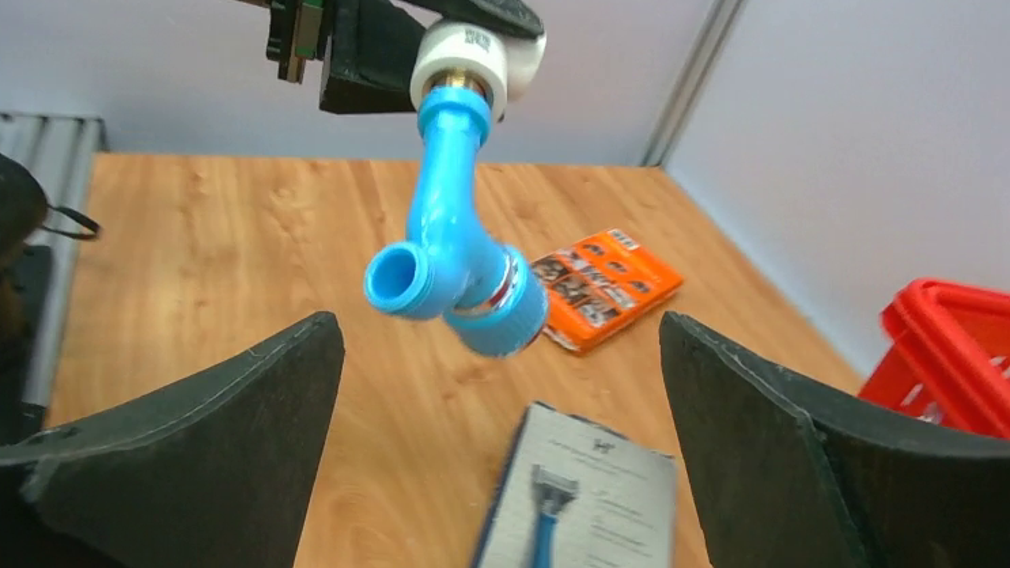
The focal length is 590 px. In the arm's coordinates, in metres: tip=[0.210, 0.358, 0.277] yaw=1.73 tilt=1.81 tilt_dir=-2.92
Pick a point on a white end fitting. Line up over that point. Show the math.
White end fitting: at (473, 63)
Going straight down, the gripper lands: below the picture
Error right in the picture ~ -0.016 m
Error up in the picture ~ 0.104 m
Picture right, in the arm's axes = (cos(yaw), sin(yaw)) = (cos(1.73), sin(1.73)) = (-0.159, 0.987)
Picture up, in the arm's axes = (-sin(yaw), cos(yaw)) = (-0.987, -0.159)
Move = error right * picture right + error up * picture up = -0.016 * (-0.159, 0.987) + 0.104 * (-0.987, -0.159) = (-0.100, -0.032) m
Target = tip + move = (0.210, 0.358) + (-0.100, -0.032) = (0.110, 0.326) m
Length of the move = sqrt((-0.100)**2 + (-0.032)**2) = 0.105 m
Already lined up (within 0.02 m)? 0.105 >= 0.02, so no
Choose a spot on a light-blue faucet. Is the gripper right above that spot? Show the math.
Light-blue faucet: at (446, 250)
Going straight down, the gripper lands: below the picture
Error right in the picture ~ -0.013 m
Error up in the picture ~ 0.026 m
Picture right, in the arm's axes = (cos(yaw), sin(yaw)) = (cos(1.73), sin(1.73)) = (-0.159, 0.987)
Picture up, in the arm's axes = (-sin(yaw), cos(yaw)) = (-0.987, -0.159)
Move = error right * picture right + error up * picture up = -0.013 * (-0.159, 0.987) + 0.026 * (-0.987, -0.159) = (-0.024, -0.017) m
Target = tip + move = (0.210, 0.358) + (-0.024, -0.017) = (0.186, 0.341) m
Length of the move = sqrt((-0.024)**2 + (-0.017)**2) = 0.029 m
Lined up (within 0.02 m)? 0.029 >= 0.02, so no
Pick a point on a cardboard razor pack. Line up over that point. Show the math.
Cardboard razor pack: at (589, 495)
Going straight down, the gripper lands: below the picture
Error right in the picture ~ 0.119 m
Error up in the picture ~ 0.110 m
Picture right, in the arm's axes = (cos(yaw), sin(yaw)) = (cos(1.73), sin(1.73)) = (-0.159, 0.987)
Picture up, in the arm's axes = (-sin(yaw), cos(yaw)) = (-0.987, -0.159)
Move = error right * picture right + error up * picture up = 0.119 * (-0.159, 0.987) + 0.110 * (-0.987, -0.159) = (-0.127, 0.100) m
Target = tip + move = (0.210, 0.358) + (-0.127, 0.100) = (0.083, 0.458) m
Length of the move = sqrt((-0.127)**2 + 0.100**2) = 0.162 m
Already lined up (within 0.02 m)? 0.162 >= 0.02, so no
